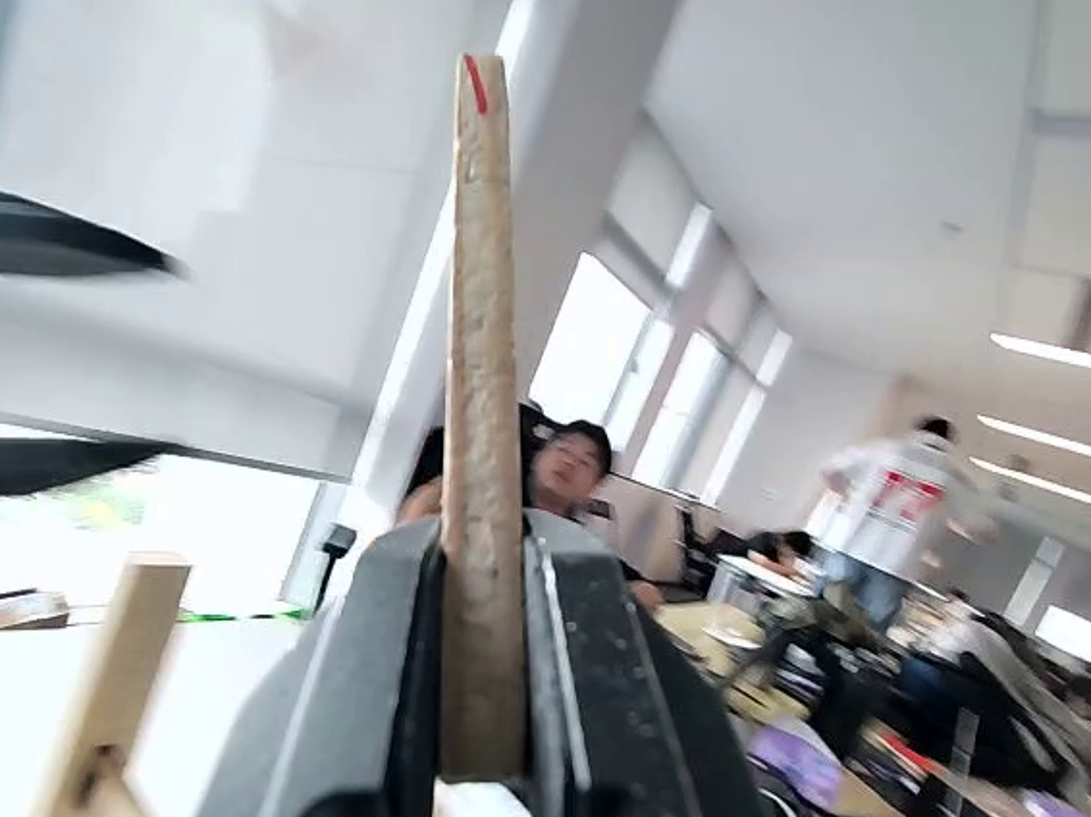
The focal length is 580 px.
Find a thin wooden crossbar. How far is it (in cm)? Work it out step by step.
Position in the image: (486, 361)
Opposite edges: (447, 418), (518, 417)
Size in the image = √((518 - 447)² + (418 - 417)²) = 71 px
Actual size ≈ 1.1 cm
Distance = focal length · actual size / size in the image = 580 · 1.1 / 71 = 9.0 cm
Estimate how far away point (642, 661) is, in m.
0.065
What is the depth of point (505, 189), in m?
0.104
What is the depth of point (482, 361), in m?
0.095
